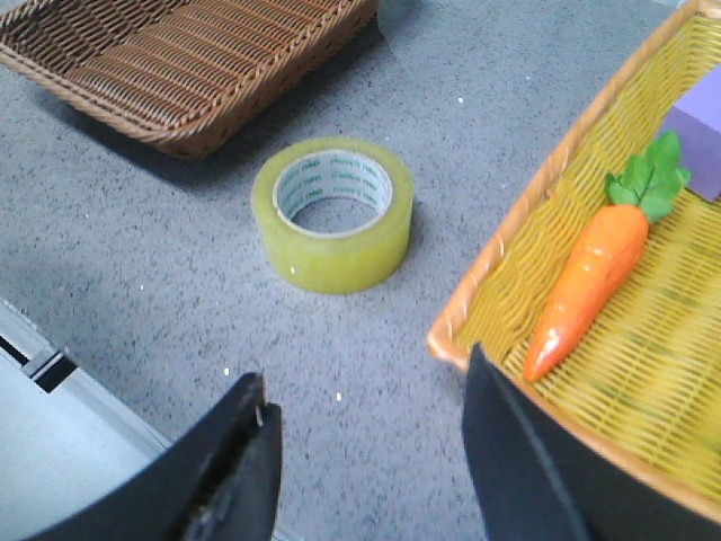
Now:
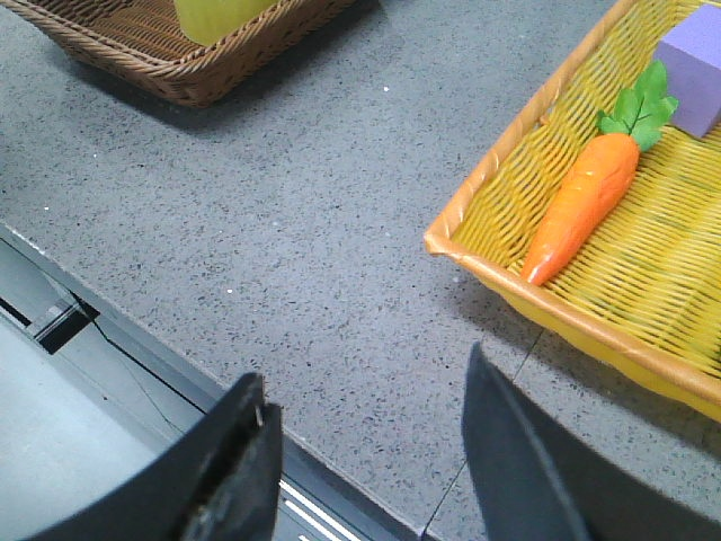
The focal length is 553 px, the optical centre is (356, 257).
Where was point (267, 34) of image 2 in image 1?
[264, 87]
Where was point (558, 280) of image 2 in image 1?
[564, 364]
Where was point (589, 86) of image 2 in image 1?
[598, 148]
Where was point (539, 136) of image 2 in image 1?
[545, 211]
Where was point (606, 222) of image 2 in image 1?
[614, 298]
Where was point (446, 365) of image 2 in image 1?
[449, 458]
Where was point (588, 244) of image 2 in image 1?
[595, 323]
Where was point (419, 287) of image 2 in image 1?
[421, 368]
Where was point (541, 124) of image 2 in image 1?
[547, 197]
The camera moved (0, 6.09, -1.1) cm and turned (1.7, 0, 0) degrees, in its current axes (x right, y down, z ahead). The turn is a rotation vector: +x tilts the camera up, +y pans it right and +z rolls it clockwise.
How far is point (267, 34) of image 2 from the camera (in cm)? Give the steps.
Match in image 1: (264, 87)
Lens distortion: small
Without the rotation = (264, 87) rotated by (-1.7, 0, 0) degrees = (265, 105)
Shift in y = 105 - 34 = 71 px
Pixels from centre = 105 - 257 = -152 px
Depth = (focal length × move down - pixels from centre × move ahead) / shift = (553 × 6.09 - (-152) × (-1.1)) / 71 = (3367.77 - 167.2) / 71 = 3200.57 / 71 = 45.1 cm
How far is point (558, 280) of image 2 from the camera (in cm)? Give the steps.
Match in image 1: (564, 364)
Lens distortion: small
Without the rotation = (564, 364) rotated by (-1.7, 0, 0) degrees = (565, 381)
Shift in y = 381 - 280 = 101 px
Pixels from centre = 381 - 257 = 124 px
Depth = (focal length × move down - pixels from centre × move ahead) / shift = (553 × 6.09 - 124 × (-1.1)) / 101 = (3367.77 - (-136.4)) / 101 = 3504.17 / 101 = 34.7 cm
